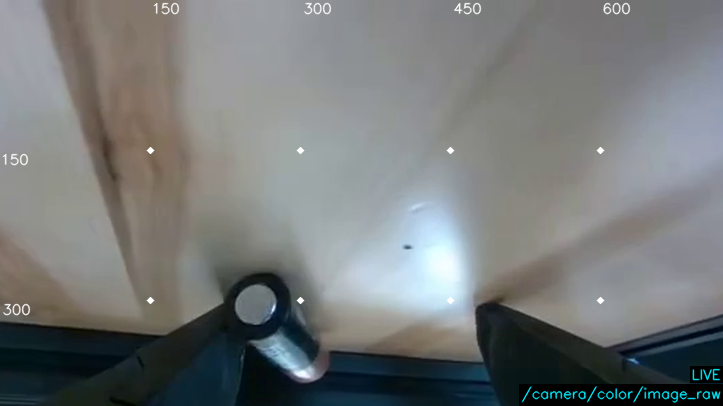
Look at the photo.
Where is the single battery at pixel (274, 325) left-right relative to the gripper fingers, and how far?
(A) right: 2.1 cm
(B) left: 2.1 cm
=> B
